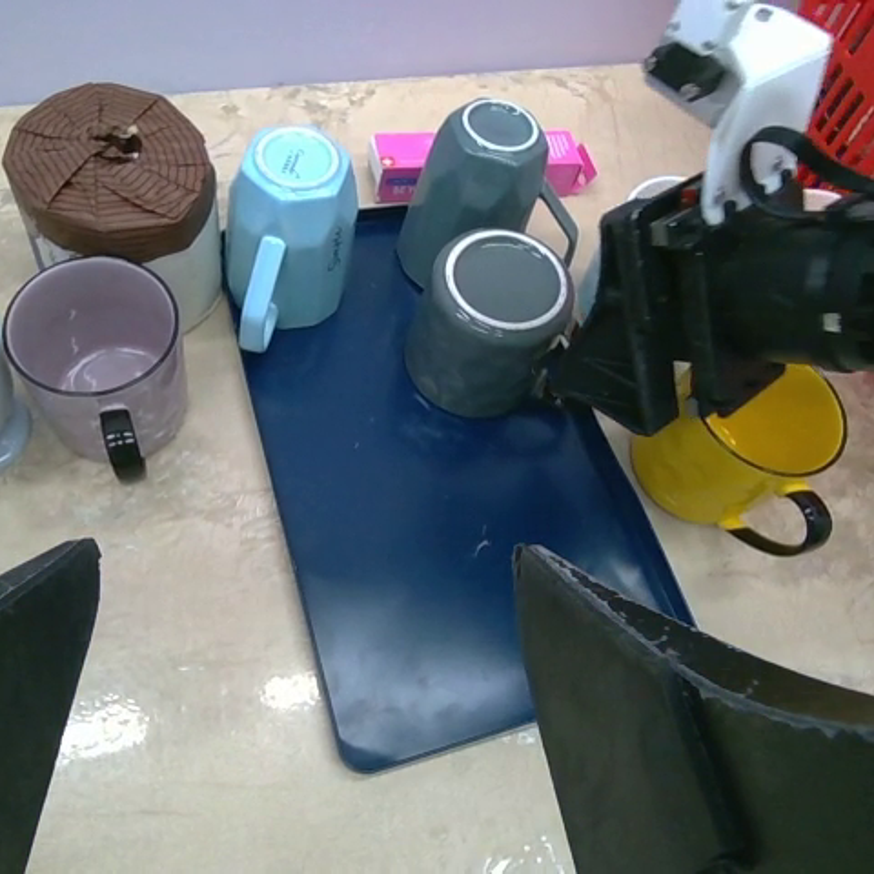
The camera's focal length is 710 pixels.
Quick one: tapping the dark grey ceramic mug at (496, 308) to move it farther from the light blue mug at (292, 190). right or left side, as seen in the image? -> left
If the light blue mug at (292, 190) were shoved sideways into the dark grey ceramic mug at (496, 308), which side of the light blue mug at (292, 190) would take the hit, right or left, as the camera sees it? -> right
